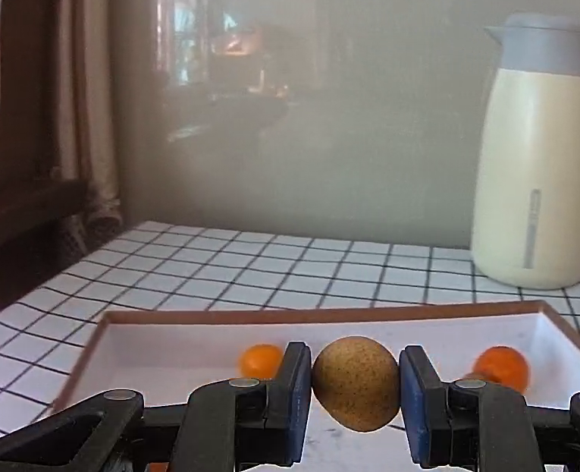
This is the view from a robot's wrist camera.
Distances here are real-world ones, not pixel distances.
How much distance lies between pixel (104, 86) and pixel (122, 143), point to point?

Straight line: 8.9 cm.

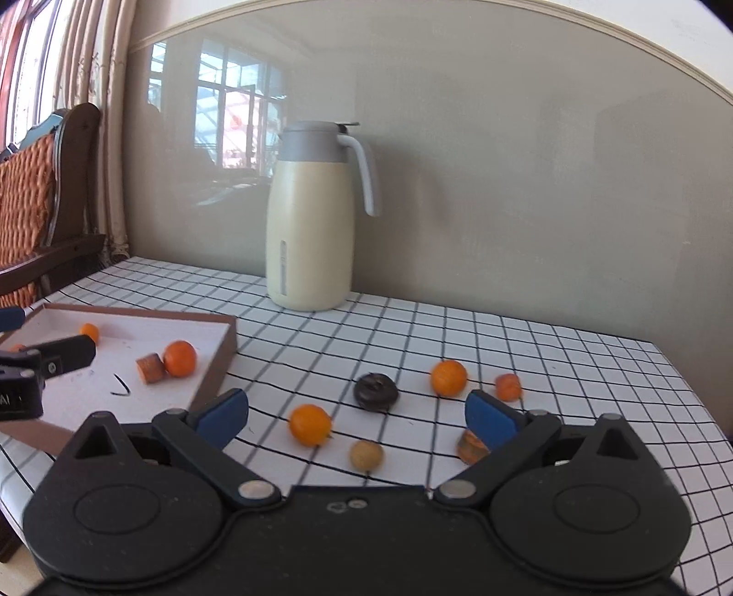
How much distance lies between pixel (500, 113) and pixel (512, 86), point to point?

Straight line: 5.5 cm.

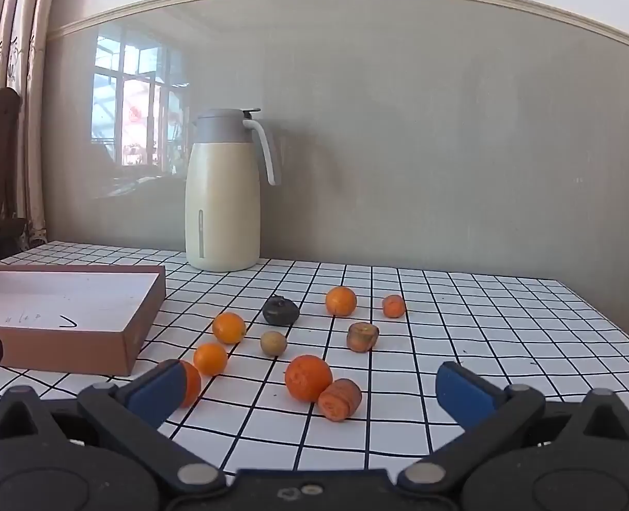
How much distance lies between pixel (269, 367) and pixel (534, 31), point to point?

Straight line: 77.7 cm.

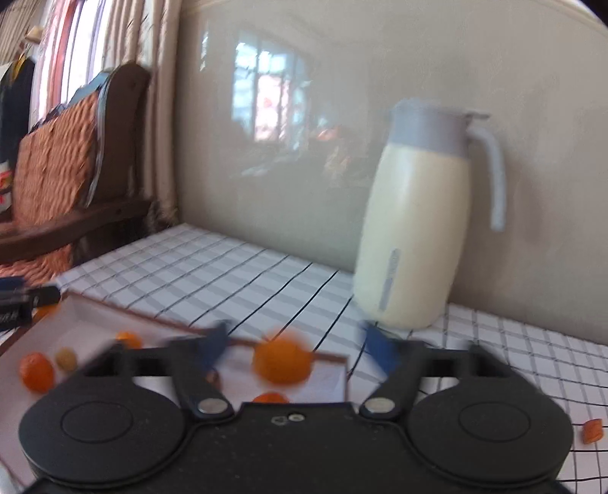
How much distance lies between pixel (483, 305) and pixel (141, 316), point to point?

Straight line: 49.4 cm.

